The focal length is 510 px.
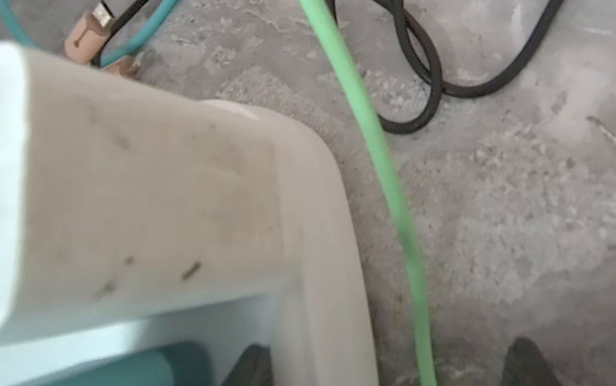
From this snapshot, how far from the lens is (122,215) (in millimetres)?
67

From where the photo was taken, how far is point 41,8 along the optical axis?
20.5 centimetres

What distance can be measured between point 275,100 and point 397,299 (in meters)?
0.061

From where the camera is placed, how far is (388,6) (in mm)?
129

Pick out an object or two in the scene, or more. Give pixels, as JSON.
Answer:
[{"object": "light-green cable", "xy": [363, 109]}]

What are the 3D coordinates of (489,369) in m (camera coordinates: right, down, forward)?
(0.041, 0.035, 0.117)

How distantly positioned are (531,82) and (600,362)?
0.057 metres

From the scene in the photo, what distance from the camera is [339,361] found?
0.361 feet

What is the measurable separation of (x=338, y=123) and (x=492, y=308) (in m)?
0.057

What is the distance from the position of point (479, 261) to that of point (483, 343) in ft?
0.054

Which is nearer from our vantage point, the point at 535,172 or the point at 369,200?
the point at 535,172

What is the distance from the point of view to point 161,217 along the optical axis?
0.237 ft

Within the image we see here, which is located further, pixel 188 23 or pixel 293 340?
pixel 188 23

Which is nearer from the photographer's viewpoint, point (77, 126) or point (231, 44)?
point (77, 126)

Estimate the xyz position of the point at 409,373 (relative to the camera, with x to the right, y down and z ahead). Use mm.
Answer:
(24, 38, 127)

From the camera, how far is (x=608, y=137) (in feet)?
0.340

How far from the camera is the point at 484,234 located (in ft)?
0.386

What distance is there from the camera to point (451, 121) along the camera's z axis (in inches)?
4.79
